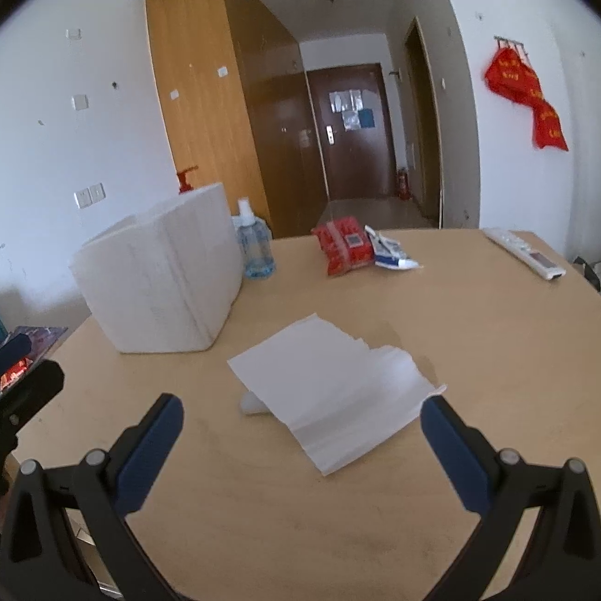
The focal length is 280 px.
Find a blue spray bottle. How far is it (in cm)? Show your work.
Location: (255, 245)
Opposite edges: (245, 198), (263, 278)
Size in the image = √((263 − 245)² + (278 − 198)²) = 82 px
Actual size ≈ 12.7 cm
Distance from the camera = focal length × actual size / size in the image = 280 × 12.7 / 82 = 43.4 cm
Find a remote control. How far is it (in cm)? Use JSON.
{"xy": [525, 252], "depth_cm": 33.6}
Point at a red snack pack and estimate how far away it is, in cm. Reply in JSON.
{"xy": [343, 247], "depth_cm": 39.6}
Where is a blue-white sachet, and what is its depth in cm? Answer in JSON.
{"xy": [389, 252], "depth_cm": 39.4}
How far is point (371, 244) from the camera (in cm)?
39.7
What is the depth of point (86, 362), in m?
0.339
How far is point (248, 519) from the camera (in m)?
0.150
